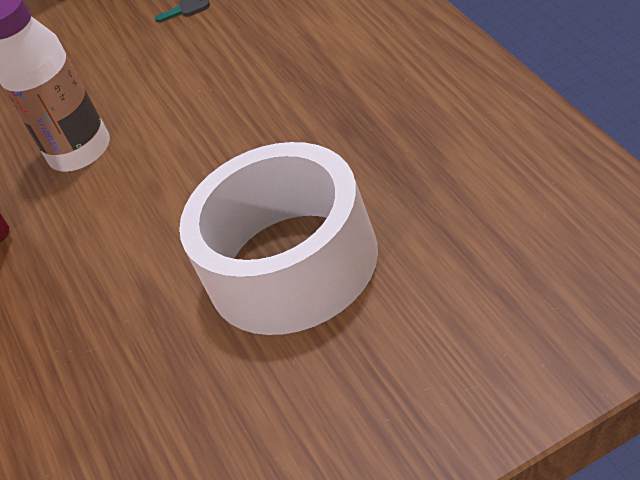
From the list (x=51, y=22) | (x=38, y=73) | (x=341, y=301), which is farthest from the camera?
(x=51, y=22)

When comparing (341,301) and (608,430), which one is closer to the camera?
(608,430)

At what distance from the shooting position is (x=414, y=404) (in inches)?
23.61

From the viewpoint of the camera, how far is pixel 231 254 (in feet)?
2.301

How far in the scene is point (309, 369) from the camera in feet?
2.077

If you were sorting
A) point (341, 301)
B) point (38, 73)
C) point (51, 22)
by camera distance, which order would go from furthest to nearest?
point (51, 22) → point (38, 73) → point (341, 301)

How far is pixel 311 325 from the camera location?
0.651 m

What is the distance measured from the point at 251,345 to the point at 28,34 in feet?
0.798

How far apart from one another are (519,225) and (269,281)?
14.0cm

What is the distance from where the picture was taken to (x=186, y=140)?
0.792m

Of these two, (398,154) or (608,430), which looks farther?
(398,154)

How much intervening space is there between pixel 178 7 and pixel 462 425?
439mm

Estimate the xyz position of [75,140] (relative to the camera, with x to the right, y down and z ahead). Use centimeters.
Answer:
(-15.6, -6.4, 78.8)

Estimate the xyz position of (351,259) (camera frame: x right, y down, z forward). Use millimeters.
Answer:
(16, 10, 643)

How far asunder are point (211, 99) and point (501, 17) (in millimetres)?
1494

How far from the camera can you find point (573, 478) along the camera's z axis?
5.070 feet

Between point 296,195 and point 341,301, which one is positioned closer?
point 341,301

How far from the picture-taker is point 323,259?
627mm

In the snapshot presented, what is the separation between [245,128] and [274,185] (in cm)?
9.8

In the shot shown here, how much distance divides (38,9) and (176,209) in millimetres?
293

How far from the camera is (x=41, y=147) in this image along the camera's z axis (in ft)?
2.610

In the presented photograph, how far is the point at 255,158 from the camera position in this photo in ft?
2.244

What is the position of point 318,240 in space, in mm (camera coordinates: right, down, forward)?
(-1, 0, 626)
